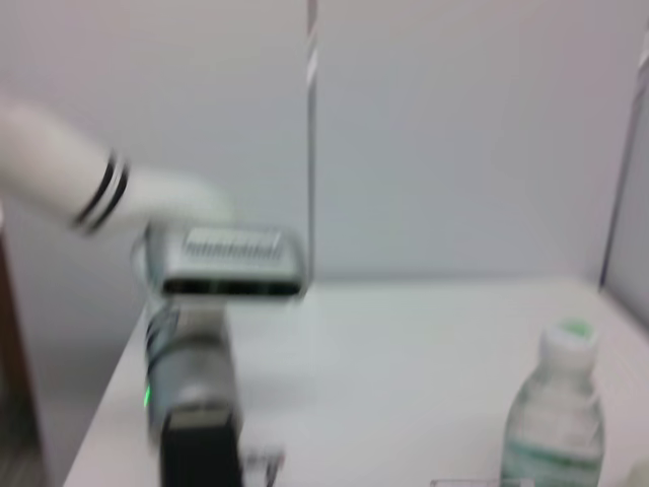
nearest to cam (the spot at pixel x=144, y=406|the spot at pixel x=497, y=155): spot at pixel x=144, y=406
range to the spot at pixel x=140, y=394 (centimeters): 59.7
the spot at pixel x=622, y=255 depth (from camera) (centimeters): 81.3
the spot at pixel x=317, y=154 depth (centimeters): 78.8
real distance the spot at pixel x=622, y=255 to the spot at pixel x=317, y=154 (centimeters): 42.0
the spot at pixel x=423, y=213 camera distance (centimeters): 82.3
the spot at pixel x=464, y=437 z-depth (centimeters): 54.2
